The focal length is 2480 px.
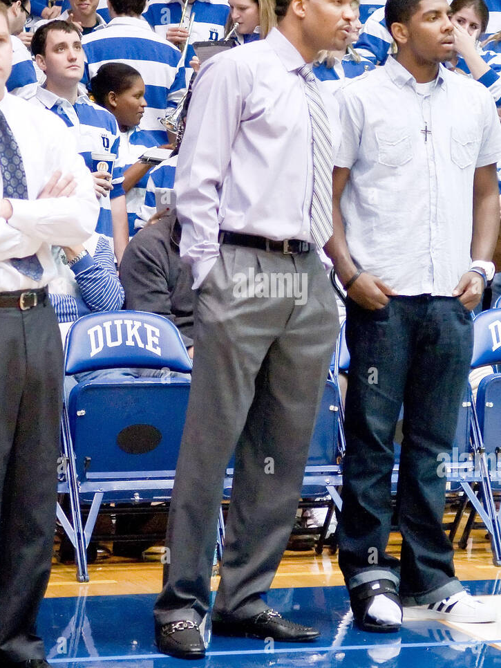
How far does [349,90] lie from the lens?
8454 mm

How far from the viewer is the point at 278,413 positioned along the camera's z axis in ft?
26.4

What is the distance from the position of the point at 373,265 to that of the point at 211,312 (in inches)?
33.4

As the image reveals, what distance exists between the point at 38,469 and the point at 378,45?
9.78m

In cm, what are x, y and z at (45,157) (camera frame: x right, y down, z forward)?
(-59, -51, 717)

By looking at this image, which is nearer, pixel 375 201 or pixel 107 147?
pixel 375 201

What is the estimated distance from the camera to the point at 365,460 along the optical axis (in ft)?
27.6

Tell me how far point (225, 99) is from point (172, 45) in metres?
7.61

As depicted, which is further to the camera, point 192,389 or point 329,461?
point 329,461

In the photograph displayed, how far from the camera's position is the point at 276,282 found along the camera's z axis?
780 cm

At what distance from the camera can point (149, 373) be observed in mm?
10935

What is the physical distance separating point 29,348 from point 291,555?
13.9ft

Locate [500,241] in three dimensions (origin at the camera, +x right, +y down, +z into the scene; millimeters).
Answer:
(962, -355, 9522)

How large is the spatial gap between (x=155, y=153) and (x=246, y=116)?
4.66 m

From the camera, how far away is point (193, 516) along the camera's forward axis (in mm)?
7720

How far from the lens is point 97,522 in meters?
11.6

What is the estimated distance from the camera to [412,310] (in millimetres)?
8355

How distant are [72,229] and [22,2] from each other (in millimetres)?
6177

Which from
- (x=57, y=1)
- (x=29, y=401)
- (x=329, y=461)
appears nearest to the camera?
(x=29, y=401)

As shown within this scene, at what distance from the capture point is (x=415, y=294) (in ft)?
27.3

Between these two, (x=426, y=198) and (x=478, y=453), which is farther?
(x=478, y=453)

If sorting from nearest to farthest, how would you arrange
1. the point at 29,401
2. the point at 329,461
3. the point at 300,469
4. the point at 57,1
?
the point at 29,401 → the point at 300,469 → the point at 329,461 → the point at 57,1

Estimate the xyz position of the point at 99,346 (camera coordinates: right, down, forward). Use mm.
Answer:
(-622, 50, 10201)
